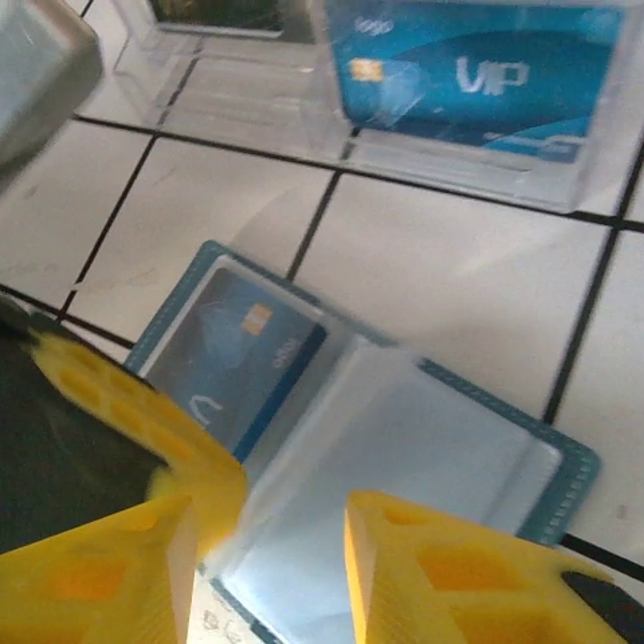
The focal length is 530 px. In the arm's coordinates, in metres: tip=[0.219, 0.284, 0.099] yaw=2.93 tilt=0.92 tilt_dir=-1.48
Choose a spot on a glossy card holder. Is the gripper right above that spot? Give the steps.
Glossy card holder: at (417, 444)
Spot straight below the gripper: (366, 533)
Error right in the picture ≈ 0.020 m
Error up in the picture ≈ 0.026 m
Picture right, in the arm's axes = (cos(yaw), sin(yaw)) = (cos(2.93), sin(2.93)) = (-0.978, 0.210)
Picture up, in the arm's axes = (-sin(yaw), cos(yaw)) = (-0.210, -0.978)
Move = error right × picture right + error up × picture up = 0.020 × (-0.978, 0.210) + 0.026 × (-0.210, -0.978) = (-0.025, -0.021) m
New position = tip + move = (0.219, 0.284) + (-0.025, -0.021) = (0.194, 0.263) m
Length of the move = √((-0.025)² + (-0.021)²) = 0.033 m
Lined up (within 0.02 m)? 0.033 ≥ 0.02, so no
